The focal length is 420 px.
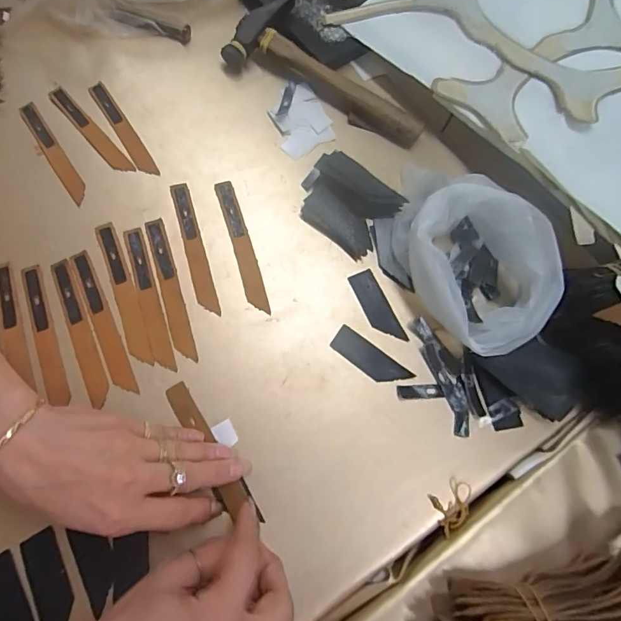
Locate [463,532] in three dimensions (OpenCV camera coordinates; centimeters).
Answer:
(10.0, 14.9, 34.2)

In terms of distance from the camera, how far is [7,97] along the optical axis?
346 millimetres

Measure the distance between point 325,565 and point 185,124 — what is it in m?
0.387

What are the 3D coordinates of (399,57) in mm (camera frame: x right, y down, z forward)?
(87, -253, 397)

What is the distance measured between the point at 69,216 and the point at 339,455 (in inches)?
11.88

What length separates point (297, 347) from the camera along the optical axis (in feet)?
1.151

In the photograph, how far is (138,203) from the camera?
0.352m

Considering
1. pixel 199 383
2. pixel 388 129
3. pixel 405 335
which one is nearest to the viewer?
pixel 199 383

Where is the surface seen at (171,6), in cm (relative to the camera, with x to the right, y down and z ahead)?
(-15.2, -33.5, 39.3)

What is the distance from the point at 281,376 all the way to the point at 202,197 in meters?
0.173

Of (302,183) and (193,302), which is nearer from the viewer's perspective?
(193,302)

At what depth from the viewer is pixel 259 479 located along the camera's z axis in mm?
325

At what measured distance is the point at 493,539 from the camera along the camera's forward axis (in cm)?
34.1

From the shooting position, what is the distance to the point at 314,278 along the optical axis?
367 mm

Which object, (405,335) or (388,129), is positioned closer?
(405,335)

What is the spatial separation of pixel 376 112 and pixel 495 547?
0.364 metres

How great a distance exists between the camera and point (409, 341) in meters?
0.368

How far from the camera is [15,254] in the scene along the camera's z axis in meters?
0.319

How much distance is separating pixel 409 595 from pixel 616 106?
0.429 meters

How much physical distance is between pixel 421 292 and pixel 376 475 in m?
0.142

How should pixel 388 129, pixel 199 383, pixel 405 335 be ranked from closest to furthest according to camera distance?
1. pixel 199 383
2. pixel 405 335
3. pixel 388 129

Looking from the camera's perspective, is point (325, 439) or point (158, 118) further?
point (158, 118)

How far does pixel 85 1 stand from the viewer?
0.363 meters
